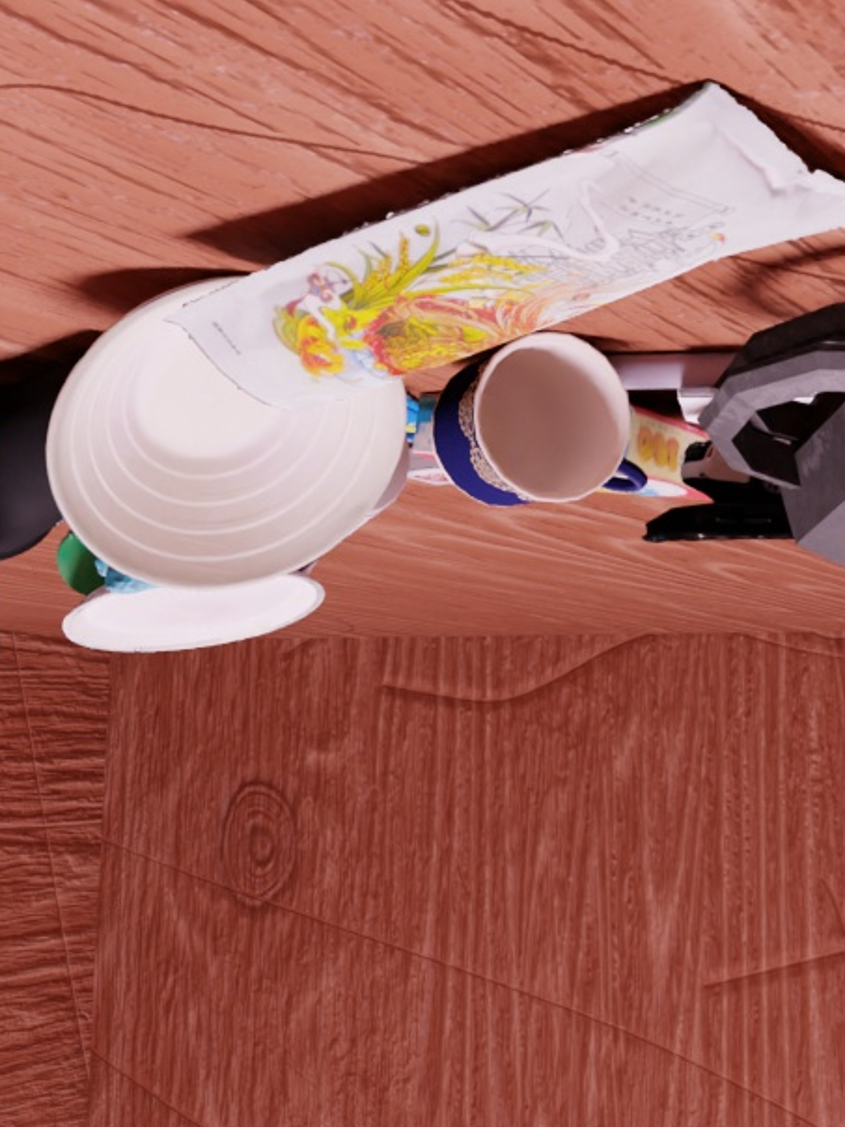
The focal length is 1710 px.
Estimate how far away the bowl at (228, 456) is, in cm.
84.1
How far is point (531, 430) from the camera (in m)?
0.862
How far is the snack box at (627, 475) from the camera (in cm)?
103.5
